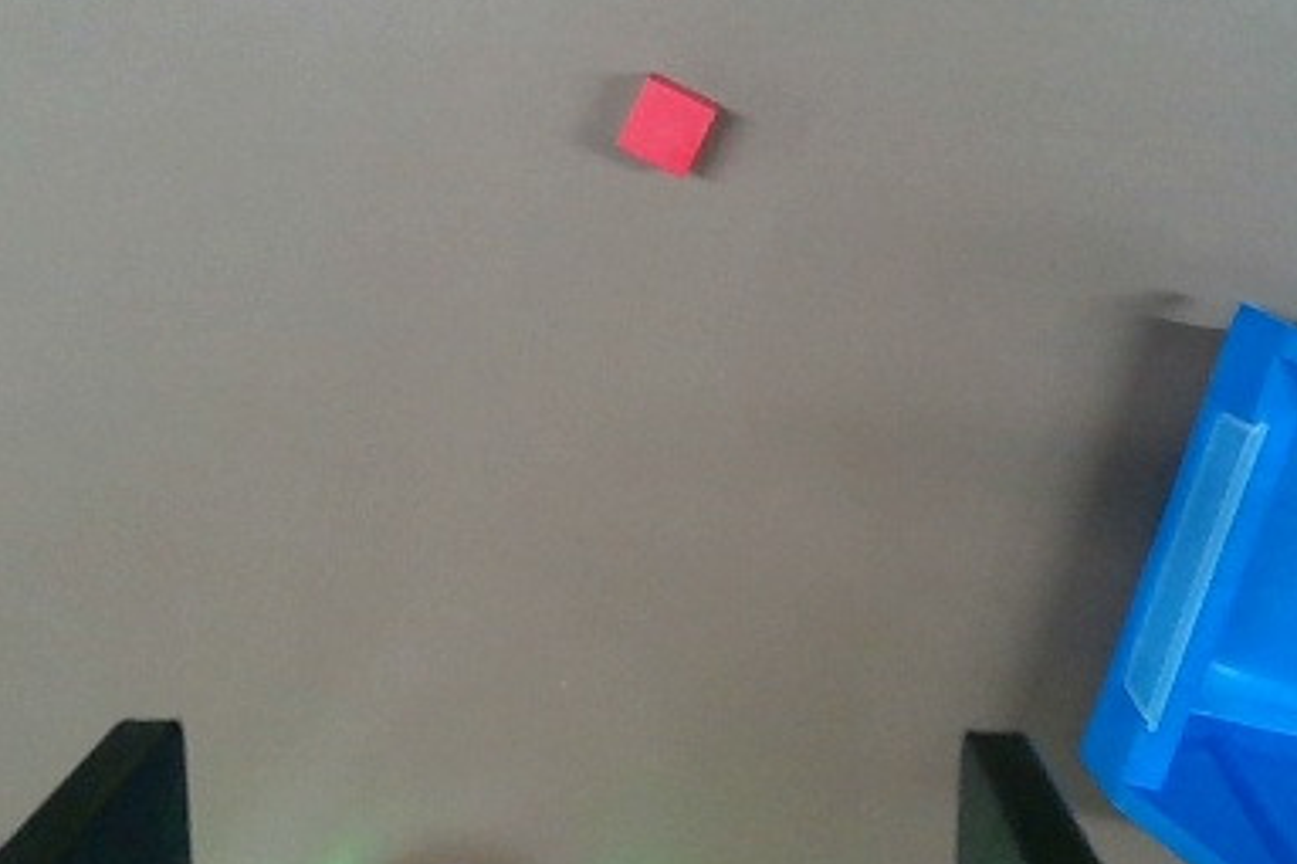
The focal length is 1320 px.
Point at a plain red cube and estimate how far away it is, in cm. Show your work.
Pixel: (665, 130)
Edge pixels: (632, 108), (704, 145)
Apparent size = sqrt((704 - 632)^2 + (145 - 108)^2) = 81 px
Physical size ≈ 3.8 cm
Depth = focal length * physical size / apparent size = 1320 * 3.8 / 81 = 61.9 cm
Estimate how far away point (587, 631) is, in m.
0.701
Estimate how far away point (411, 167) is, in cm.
64.9
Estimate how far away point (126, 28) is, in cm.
64.1
